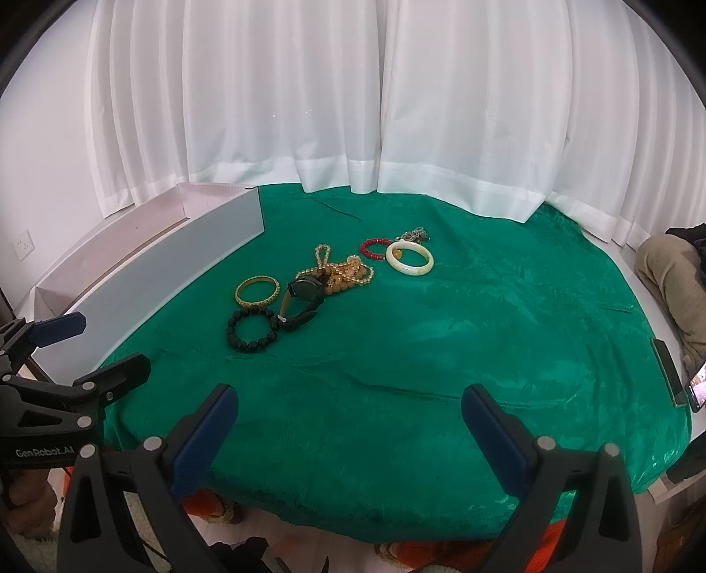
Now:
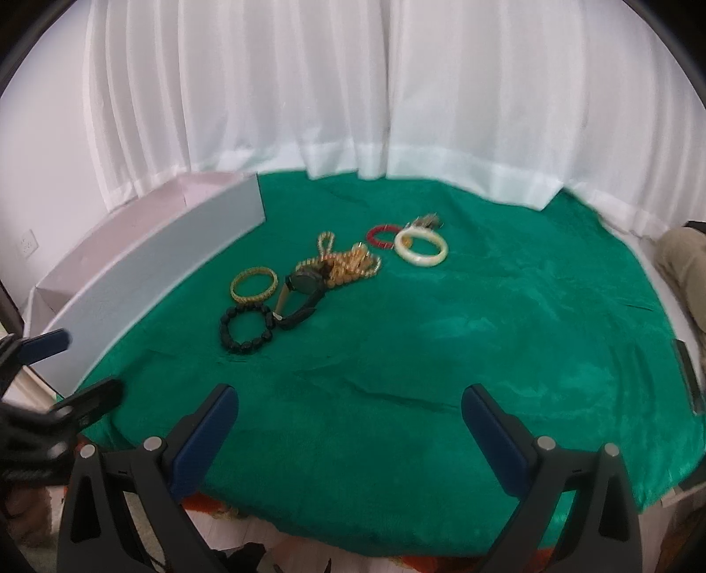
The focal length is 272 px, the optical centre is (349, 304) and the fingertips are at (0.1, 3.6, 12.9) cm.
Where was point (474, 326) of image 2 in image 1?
[458, 328]
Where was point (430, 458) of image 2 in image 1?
[425, 441]
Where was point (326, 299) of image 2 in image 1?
[324, 304]
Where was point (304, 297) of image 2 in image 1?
[305, 302]
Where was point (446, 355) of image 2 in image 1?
[434, 352]
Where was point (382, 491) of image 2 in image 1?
[381, 472]
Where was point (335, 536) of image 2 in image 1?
[339, 518]
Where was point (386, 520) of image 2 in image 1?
[386, 499]
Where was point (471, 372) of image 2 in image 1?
[457, 367]
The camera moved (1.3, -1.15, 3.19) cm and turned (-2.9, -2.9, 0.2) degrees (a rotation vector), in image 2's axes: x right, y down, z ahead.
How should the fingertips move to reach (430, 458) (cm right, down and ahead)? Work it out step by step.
Same point in image 1: (425, 441)
Lens distortion: too large to triangulate
Estimated depth ≈ 18.3 cm
Right of the camera ≈ 6.4 cm
Down from the camera ≈ 12.2 cm
Offset = (right, down, depth) - fingertips = (6.4, 12.2, 18.3) - (0.1, 3.6, 12.9) = (6.3, 8.6, 5.4) cm
Is that point where the fingertips would close? no
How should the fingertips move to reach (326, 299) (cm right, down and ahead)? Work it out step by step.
Same point in image 1: (324, 304)
Lens distortion: small
With the camera's turn undone = (324, 304) rotated by (2.9, 2.9, -0.2) degrees = (338, 290)
Shift in x = 338 - 326 = 12 px
Pixels from centre = 338 - 349 = -11 px
Depth = (focal length · move right - pixels from centre · move ahead) / shift = (272 · 1.3 - (-11) · 3.19) / 12 = (353.6 - (-35.09)) / 12 = 388.69 / 12 = 32.4 cm
Right of the camera = (x - centre x) · depth / focal length = (326 - 349) · 32.4 / 272 = -2.7 cm
Down from the camera = (y - centre y) · depth / focal length = (299 - 304) · 32.4 / 272 = -0.6 cm
Offset = (right, down, depth) - fingertips = (-2.7, -0.6, 32.4) - (0.1, 3.6, 12.9) = (-2.8, -4.2, 19.5) cm
Is that point where the fingertips would close? no
